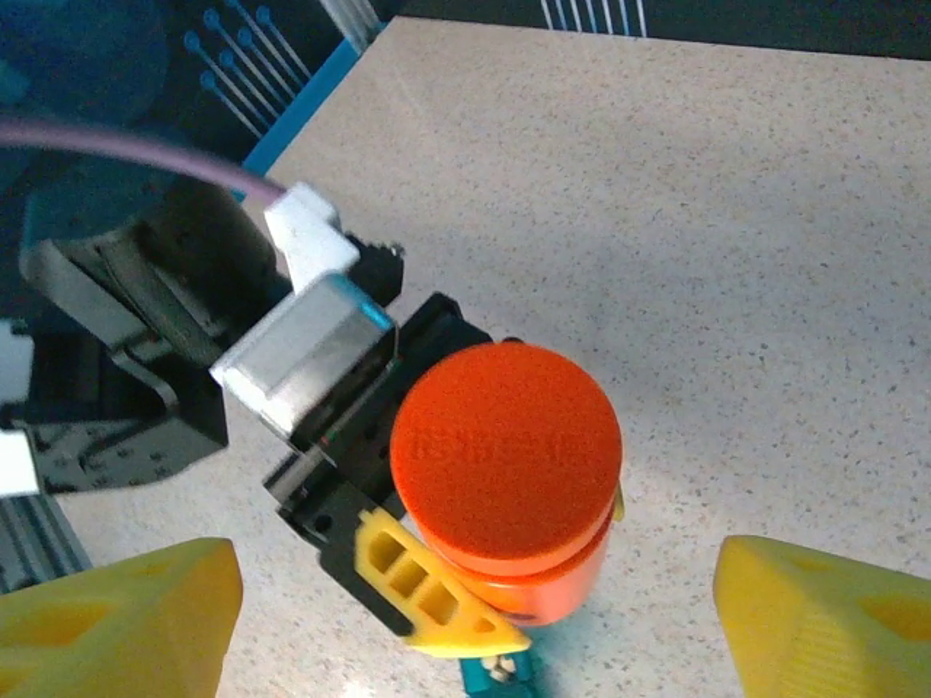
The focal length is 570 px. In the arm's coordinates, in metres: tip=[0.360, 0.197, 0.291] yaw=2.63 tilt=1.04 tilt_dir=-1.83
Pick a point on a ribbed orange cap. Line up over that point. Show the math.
Ribbed orange cap: pixel (505, 436)
Going straight down, the gripper lands at: (528, 588)
Gap right in the image ≈ 0.000 m
Gap up in the image ≈ 0.029 m
Image right, in the arm's axes = (cos(yaw), sin(yaw)) = (cos(2.63), sin(2.63)) = (-0.872, 0.490)
Image up, in the arm's axes = (-sin(yaw), cos(yaw)) = (-0.490, -0.872)
Move = gap right * image right + gap up * image up = 0.000 * (-0.872, 0.490) + 0.029 * (-0.490, -0.872) = (-0.014, -0.025) m
Target = tip + move = (0.360, 0.197) + (-0.014, -0.025) = (0.346, 0.172) m
Distance to move = sqrt((-0.014)^2 + (-0.025)^2) = 0.029 m
Lined up before the move (within 0.02 m)? 0.029 >= 0.02, so no
